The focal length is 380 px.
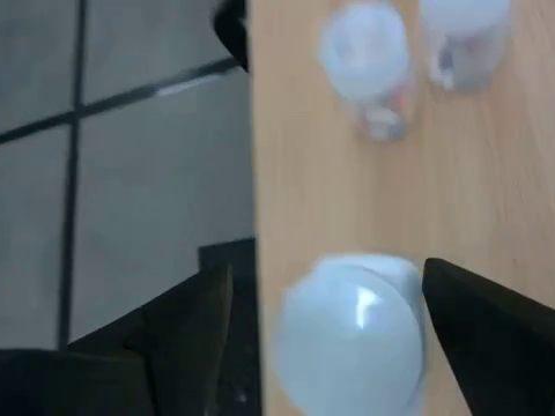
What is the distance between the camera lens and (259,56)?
0.728 feet

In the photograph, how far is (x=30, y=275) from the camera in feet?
5.60

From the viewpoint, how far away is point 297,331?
93 mm

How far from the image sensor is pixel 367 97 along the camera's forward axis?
144mm

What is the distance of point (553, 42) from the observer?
15.8 cm

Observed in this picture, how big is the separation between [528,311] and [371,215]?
0.349 ft

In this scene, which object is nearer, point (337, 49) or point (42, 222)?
point (337, 49)

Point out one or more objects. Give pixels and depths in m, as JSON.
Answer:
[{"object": "white bottle", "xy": [353, 333], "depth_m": 0.087}]

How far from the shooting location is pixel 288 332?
9.4cm

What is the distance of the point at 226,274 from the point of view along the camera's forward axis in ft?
0.32

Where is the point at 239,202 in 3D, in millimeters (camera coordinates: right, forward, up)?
(-132, 1341, 18)

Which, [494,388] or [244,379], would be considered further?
[244,379]

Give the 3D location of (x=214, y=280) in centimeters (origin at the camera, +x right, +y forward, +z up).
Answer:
(-1.5, 9.1, -1.7)

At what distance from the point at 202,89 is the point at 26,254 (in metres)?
1.12

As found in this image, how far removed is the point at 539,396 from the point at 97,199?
1.78 meters

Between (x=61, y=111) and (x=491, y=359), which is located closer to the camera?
(x=491, y=359)

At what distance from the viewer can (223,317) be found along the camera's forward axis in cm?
9.6

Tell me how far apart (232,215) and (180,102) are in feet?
1.86
